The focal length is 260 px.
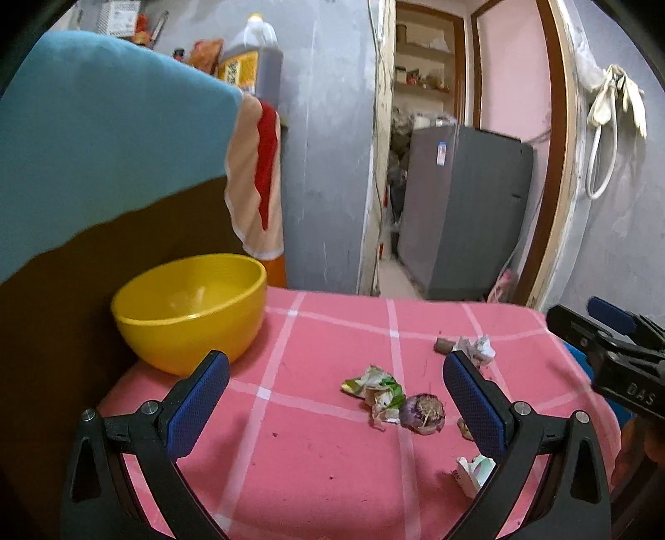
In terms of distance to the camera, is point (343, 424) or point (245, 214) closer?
point (343, 424)

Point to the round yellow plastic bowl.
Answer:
[188, 309]

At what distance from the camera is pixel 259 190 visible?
38.5 centimetres

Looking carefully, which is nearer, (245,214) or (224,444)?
(224,444)

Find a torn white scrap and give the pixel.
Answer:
(473, 471)

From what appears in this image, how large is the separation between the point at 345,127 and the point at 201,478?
634 mm

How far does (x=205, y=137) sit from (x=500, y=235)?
1.220 m

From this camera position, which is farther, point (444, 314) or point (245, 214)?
point (245, 214)

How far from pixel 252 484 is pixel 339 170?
0.596 metres

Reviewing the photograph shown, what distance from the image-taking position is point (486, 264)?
107.7cm

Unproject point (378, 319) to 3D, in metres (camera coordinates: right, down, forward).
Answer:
(0.047, 0.043, 0.267)

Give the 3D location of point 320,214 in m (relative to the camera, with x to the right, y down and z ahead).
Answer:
(-0.033, -0.162, 0.615)

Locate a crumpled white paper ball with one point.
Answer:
[476, 349]

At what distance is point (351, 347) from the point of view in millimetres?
225

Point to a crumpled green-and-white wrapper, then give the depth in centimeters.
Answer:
(376, 388), 15.4 centimeters

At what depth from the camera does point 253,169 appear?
1.132ft

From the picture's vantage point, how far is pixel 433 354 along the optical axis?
226 millimetres

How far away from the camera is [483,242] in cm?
102.4

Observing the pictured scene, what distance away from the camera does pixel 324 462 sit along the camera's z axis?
0.127m

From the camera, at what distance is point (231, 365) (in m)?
0.184

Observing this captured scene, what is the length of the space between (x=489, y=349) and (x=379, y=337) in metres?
0.108
